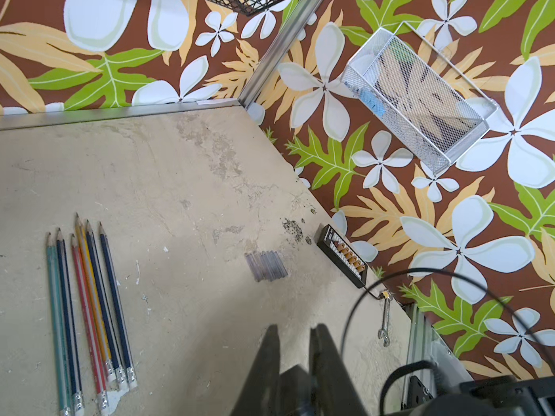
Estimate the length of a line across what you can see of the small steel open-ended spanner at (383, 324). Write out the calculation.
Physical span ≈ 12.4 cm
Opposite edges: (383, 346), (385, 290)
Apparent span = sqrt((385 - 383)^2 + (346 - 290)^2) = 56 px
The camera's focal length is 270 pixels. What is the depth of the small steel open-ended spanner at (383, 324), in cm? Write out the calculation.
Distance from the camera = focal length * physical span / apparent span = 270 * 12.4 / 56 = 59.8 cm
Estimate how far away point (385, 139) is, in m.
0.658
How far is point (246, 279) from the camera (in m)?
0.441
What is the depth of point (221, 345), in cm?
35.9
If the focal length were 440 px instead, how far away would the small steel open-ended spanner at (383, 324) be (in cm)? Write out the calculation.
Distance from the camera = focal length * physical span / apparent span = 440 * 12.4 / 56 = 97.4 cm
